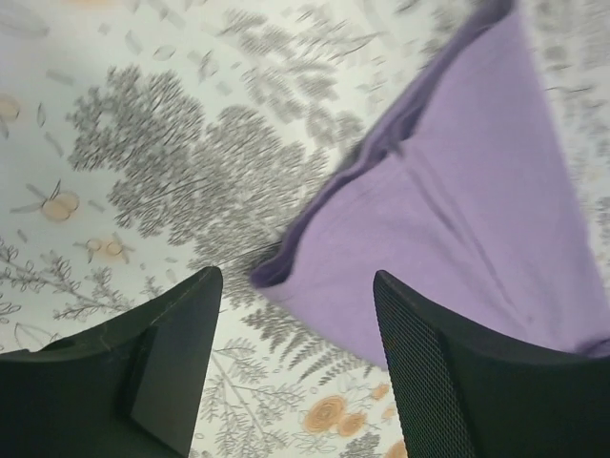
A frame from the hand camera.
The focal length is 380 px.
Project the fingertip-to-lavender t-shirt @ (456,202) vector onto the approach axis: how long is it?
11.2 cm

From the jaws, how far left or right is the lavender t-shirt?
right 11.8 cm

